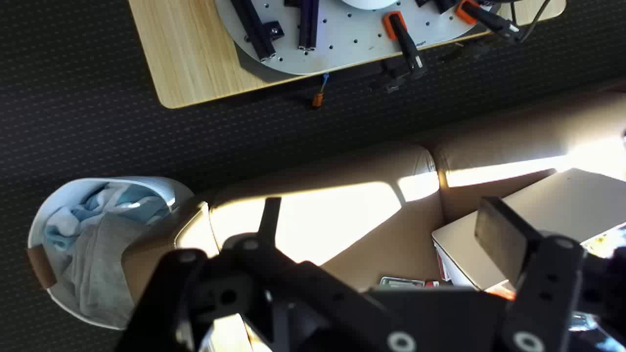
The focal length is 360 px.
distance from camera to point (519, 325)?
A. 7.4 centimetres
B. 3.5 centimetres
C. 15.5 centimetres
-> A
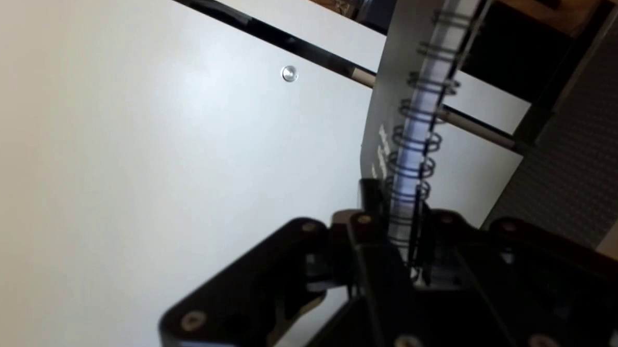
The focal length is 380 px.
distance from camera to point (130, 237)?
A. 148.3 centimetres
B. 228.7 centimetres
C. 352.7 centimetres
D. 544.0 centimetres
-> A
